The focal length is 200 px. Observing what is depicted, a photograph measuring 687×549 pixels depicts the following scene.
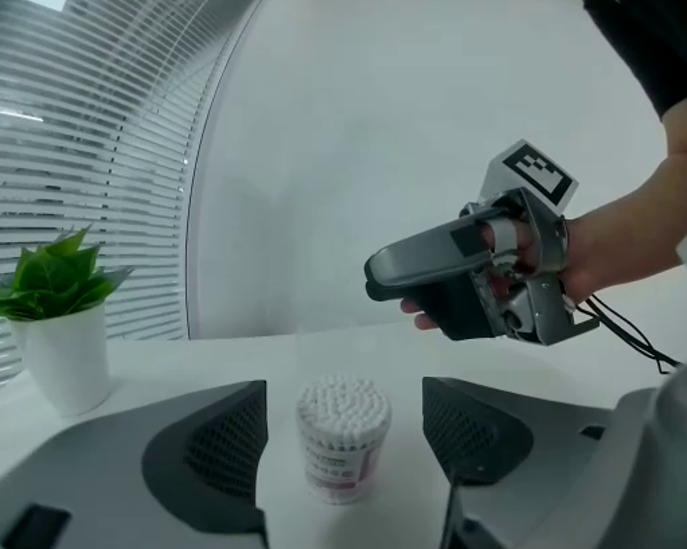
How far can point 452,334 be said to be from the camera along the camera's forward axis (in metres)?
0.16

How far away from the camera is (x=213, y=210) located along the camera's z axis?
481 mm

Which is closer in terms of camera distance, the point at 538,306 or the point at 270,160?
the point at 538,306

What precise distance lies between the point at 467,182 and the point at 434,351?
44.2cm

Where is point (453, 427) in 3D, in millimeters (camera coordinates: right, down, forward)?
(41, 57, 58)

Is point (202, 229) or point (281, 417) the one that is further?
point (202, 229)

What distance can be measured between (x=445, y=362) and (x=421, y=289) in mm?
242

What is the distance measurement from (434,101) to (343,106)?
28.5cm

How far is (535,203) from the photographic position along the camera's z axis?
10.2 cm

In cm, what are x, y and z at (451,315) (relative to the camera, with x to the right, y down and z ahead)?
(9.0, 3.4, 15.5)

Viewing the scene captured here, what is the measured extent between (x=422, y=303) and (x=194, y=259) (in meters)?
0.55

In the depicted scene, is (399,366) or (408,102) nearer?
(399,366)

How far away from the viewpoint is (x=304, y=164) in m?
0.59

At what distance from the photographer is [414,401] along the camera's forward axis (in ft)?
0.72

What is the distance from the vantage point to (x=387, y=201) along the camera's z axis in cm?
53.4

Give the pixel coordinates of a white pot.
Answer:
[61,328]

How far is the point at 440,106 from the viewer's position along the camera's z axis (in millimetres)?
465

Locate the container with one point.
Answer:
[344, 437]

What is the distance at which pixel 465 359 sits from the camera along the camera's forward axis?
0.32 meters
